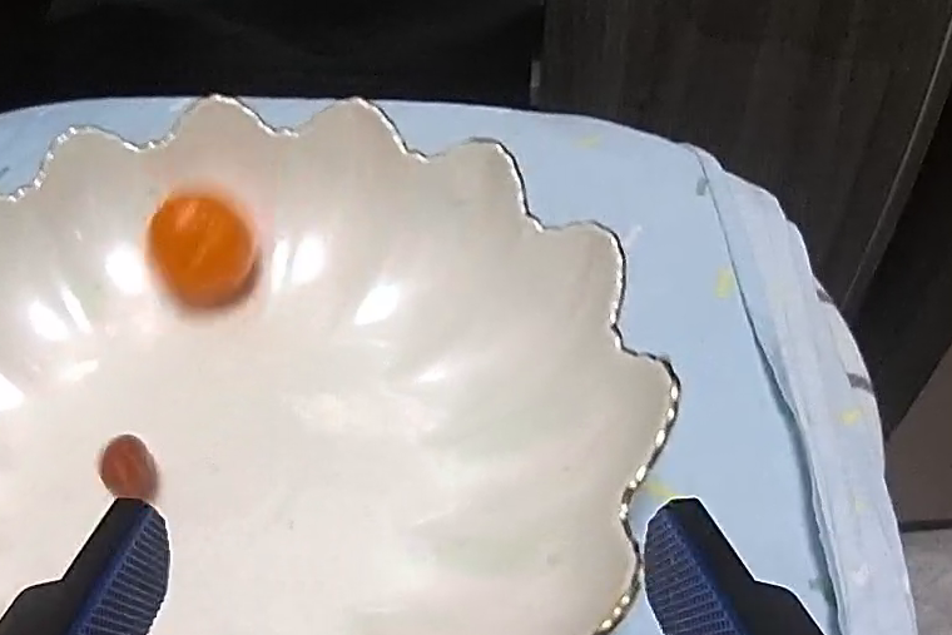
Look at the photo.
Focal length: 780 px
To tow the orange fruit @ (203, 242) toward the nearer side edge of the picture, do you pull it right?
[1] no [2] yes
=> [1]
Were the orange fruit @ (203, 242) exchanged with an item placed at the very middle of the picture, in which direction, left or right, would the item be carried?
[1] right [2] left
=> [2]
